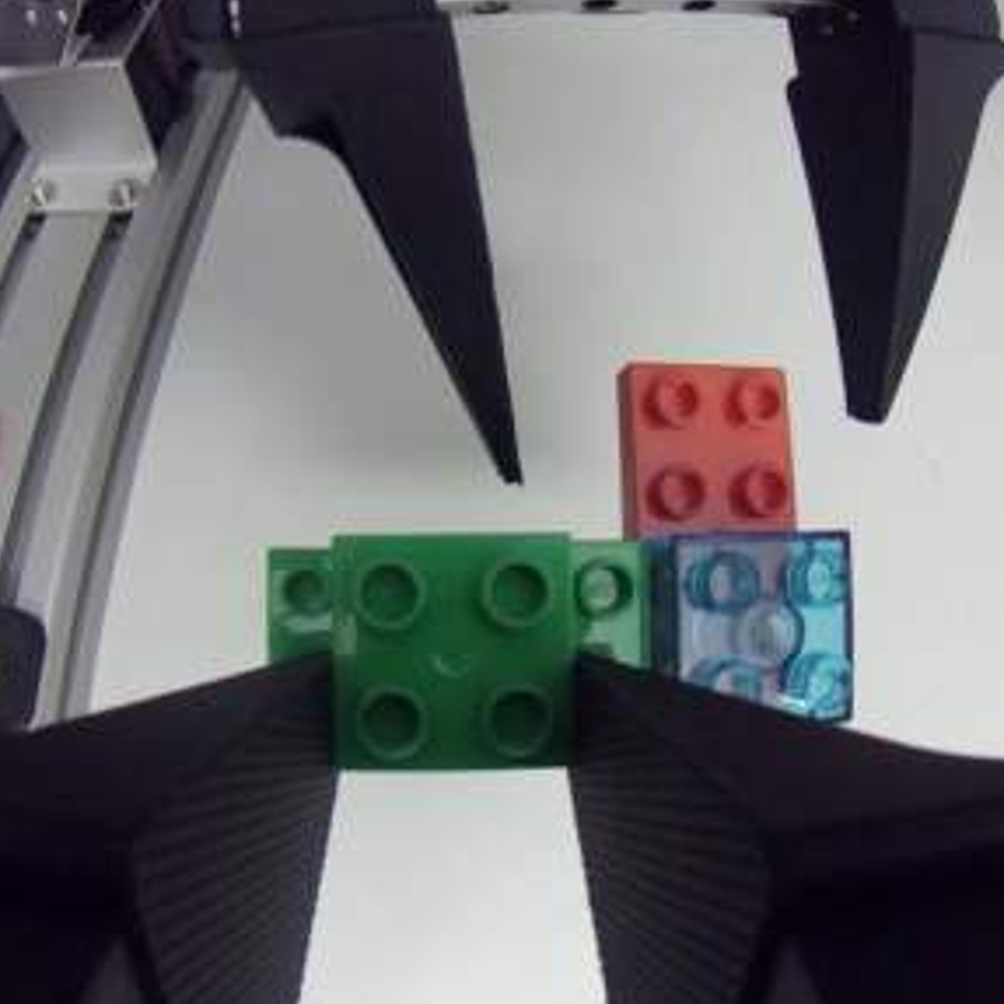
Set the gripper width for the small green brick at <453, 603>: how wide is it, in millimetres? Just the number.
31
distance from camera to the small green brick at <453, 603>, in millimetres? Just the number.
103
